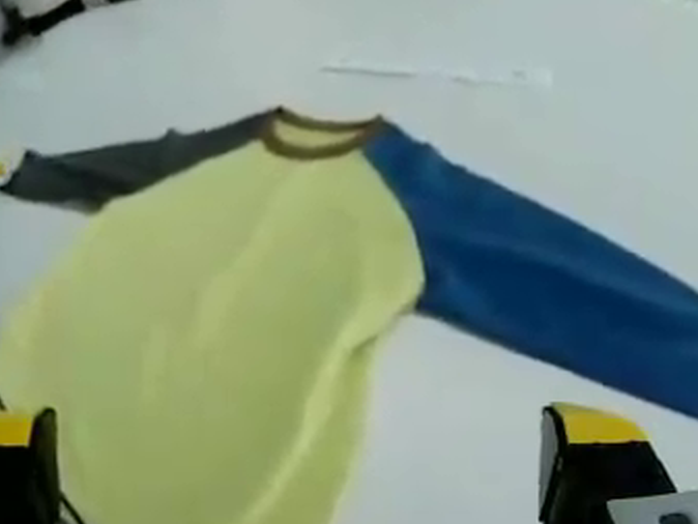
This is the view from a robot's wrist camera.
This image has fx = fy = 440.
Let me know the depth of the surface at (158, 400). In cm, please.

That's 27.4 centimeters.

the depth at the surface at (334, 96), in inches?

It's 19.8 inches away.

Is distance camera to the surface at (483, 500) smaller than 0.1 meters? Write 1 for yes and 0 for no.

0

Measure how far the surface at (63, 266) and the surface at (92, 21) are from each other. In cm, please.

The distance is about 136.3 centimeters.

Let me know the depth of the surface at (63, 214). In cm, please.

Approximately 43.8 centimeters.

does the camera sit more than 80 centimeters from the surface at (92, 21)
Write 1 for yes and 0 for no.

1

